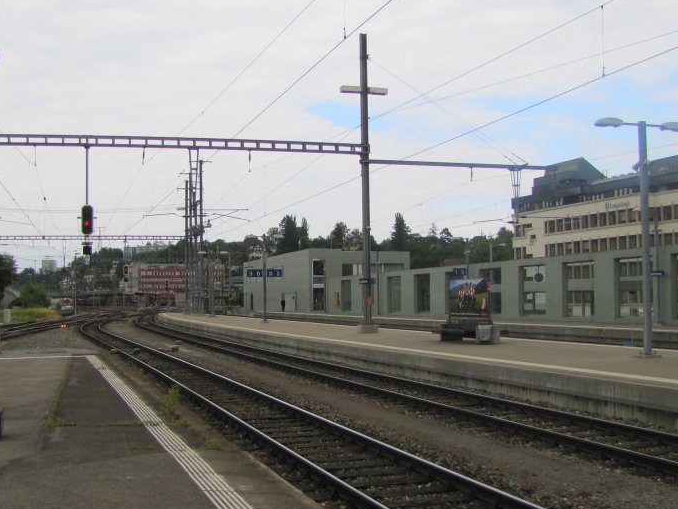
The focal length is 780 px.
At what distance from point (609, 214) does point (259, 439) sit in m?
58.8

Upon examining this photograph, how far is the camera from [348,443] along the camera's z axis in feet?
36.3

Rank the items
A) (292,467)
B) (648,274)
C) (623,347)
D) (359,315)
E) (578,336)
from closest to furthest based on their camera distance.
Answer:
1. (292,467)
2. (648,274)
3. (623,347)
4. (578,336)
5. (359,315)

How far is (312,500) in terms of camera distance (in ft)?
25.6

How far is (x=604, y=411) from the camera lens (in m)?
14.3

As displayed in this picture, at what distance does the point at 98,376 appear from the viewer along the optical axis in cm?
1996

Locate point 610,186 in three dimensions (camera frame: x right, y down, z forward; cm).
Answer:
(2462, -612, 7329)

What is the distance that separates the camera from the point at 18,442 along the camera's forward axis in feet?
33.2

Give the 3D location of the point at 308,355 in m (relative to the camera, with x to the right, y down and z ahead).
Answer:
(-1.17, 3.87, 29.70)

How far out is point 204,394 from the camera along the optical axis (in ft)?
56.4

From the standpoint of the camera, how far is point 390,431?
12.4 meters

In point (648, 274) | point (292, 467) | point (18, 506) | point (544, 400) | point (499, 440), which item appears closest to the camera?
point (18, 506)

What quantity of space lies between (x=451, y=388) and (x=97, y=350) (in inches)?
728

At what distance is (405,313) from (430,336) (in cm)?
2423

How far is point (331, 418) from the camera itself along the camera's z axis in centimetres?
1370

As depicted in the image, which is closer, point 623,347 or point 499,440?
point 499,440

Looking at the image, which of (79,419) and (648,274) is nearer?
(79,419)

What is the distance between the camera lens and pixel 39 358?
2546 cm

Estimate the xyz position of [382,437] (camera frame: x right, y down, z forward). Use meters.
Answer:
(0.65, 2.75, 11.71)

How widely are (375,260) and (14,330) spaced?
34322 mm

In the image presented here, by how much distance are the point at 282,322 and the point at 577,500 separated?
46.5 metres

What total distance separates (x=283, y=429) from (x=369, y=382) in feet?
24.8

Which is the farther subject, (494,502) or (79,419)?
(79,419)
